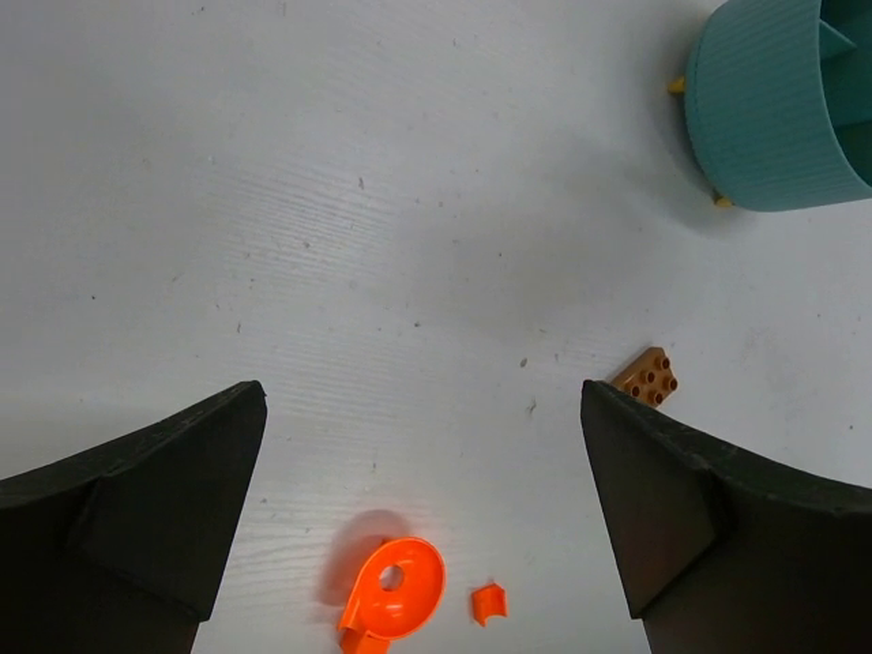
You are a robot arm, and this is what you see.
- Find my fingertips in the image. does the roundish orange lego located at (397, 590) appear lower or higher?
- In the image, the roundish orange lego located at (397, 590) appears lower than the fingertips.
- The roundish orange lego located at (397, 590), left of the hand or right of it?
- left
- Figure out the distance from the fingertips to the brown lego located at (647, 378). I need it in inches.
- I estimate 9.3 inches.
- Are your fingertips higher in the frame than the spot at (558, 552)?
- Yes.
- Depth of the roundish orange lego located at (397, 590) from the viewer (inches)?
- The depth is 10.0 inches.
